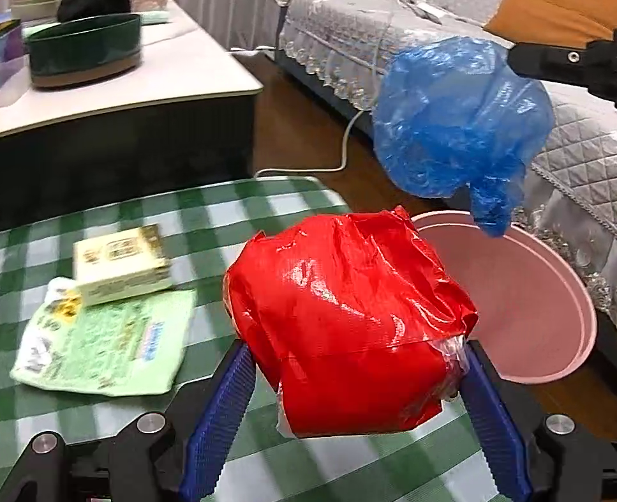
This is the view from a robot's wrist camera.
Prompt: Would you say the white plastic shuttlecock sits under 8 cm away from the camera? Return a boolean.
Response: I can't see the white plastic shuttlecock here.

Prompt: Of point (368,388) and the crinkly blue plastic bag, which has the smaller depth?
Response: Point (368,388) is closer to the camera.

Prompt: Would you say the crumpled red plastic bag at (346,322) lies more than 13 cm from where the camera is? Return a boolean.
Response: false

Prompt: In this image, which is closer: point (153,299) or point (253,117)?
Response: That would be point (153,299).

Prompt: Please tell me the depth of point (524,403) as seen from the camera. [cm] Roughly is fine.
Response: Looks like 8 cm.

